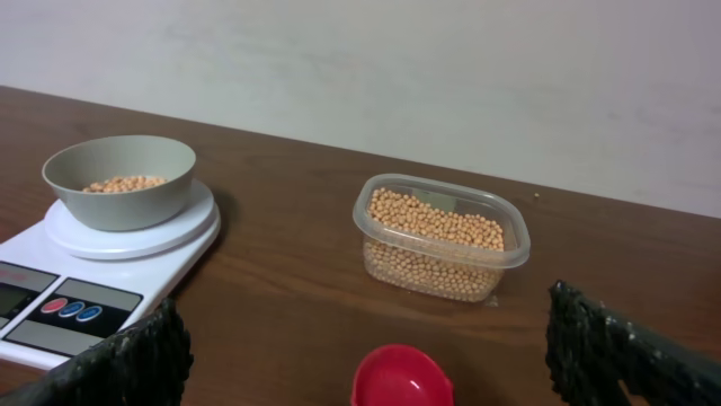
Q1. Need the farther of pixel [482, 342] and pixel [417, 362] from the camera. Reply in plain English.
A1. Farther: pixel [482, 342]

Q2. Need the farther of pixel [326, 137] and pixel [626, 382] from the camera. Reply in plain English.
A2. Farther: pixel [326, 137]

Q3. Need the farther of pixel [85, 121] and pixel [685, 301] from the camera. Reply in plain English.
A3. Farther: pixel [85, 121]

